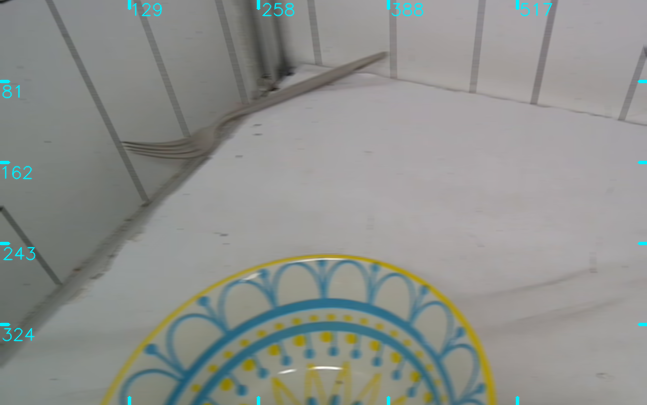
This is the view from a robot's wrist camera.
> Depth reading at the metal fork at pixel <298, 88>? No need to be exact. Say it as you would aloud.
Four hundred six millimetres
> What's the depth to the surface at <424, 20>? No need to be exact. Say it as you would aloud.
Three hundred ninety-eight millimetres
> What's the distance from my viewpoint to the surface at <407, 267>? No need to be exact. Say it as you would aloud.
Two hundred forty-three millimetres
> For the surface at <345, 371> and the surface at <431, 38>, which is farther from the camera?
The surface at <431, 38>
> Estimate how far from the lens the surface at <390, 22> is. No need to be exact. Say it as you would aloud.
Four hundred twelve millimetres
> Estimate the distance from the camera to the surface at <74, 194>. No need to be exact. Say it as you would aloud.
Three hundred forty-nine millimetres
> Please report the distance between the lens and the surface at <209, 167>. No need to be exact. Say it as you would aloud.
Three hundred thirty millimetres
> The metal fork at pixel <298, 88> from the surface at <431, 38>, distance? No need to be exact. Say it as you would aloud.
One hundred twenty-one millimetres
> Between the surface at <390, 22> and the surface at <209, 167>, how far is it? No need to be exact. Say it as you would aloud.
Two hundred millimetres
